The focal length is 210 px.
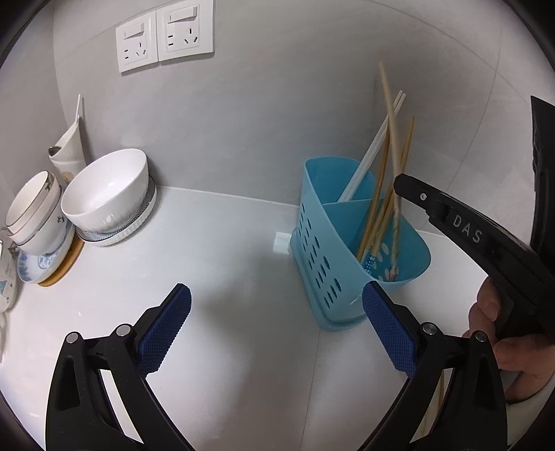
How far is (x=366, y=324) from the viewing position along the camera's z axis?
0.240 metres

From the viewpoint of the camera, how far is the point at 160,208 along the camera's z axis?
33.7 cm

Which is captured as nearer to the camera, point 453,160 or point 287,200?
point 453,160

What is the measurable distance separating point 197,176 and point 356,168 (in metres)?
0.256

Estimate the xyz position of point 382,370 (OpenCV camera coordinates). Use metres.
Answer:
(0.129, 0.170, 0.200)

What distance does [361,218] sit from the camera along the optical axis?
0.689 ft

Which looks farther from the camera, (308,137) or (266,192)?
(266,192)

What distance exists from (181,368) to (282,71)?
1.188 feet

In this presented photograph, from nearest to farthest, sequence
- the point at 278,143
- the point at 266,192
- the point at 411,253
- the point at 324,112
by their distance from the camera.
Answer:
the point at 411,253
the point at 324,112
the point at 278,143
the point at 266,192

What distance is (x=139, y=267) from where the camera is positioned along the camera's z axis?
26.6 centimetres

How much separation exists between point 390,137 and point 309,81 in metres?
0.112

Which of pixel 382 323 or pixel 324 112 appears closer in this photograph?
pixel 382 323

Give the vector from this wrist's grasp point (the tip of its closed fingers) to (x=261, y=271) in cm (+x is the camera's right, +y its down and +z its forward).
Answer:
(-2.2, 1.7, 15.1)

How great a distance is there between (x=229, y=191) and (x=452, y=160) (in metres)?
0.365

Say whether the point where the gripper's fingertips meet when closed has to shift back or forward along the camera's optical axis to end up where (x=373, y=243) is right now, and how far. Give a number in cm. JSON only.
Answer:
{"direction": "forward", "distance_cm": 6.9}

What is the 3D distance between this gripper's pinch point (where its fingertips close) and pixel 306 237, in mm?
109

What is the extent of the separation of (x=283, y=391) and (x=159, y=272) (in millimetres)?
223

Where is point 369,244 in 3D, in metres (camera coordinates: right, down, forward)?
(0.091, 0.012, 0.200)

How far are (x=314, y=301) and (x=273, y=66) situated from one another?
0.281 m

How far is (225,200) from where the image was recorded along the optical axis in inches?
14.06

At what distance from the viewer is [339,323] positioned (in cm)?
21.8

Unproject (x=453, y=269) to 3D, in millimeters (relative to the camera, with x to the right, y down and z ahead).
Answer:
(331, 71, 298)

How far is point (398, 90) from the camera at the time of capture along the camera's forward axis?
0.180 m

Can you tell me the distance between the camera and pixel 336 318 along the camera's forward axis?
209mm

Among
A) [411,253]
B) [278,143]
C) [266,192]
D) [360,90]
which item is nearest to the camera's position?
[411,253]

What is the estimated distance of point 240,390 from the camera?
0.605 feet

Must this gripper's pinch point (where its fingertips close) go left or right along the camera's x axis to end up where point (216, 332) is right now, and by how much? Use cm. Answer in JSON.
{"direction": "left", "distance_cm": 7.2}
